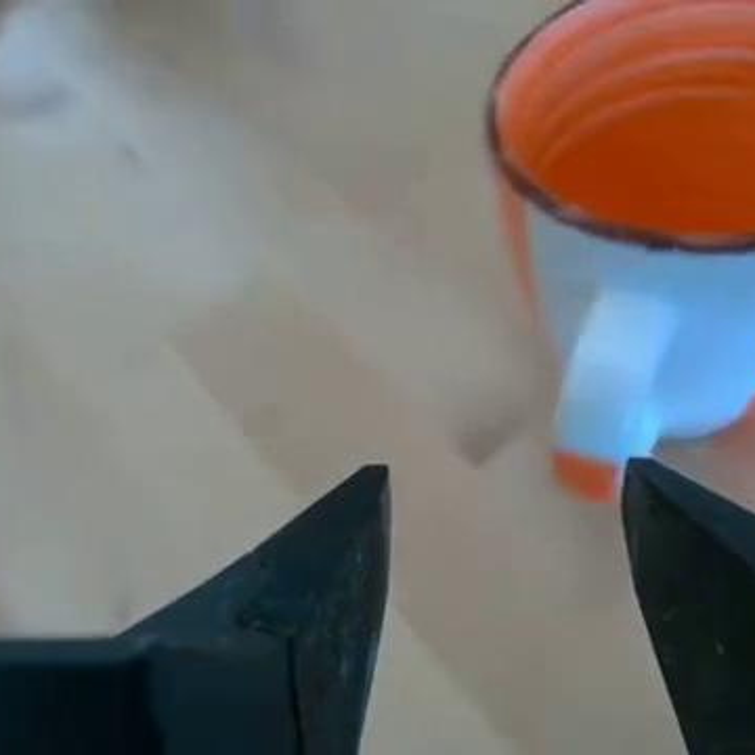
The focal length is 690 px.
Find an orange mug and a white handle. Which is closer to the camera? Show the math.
Orange mug: at (722, 128), depth ≈ 17.1 cm
White handle: at (605, 422), depth ≈ 13.6 cm
Depths: 13.6 < 17.1
Closer: white handle
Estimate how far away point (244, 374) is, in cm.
25.6
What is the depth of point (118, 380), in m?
0.267
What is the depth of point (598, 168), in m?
0.173
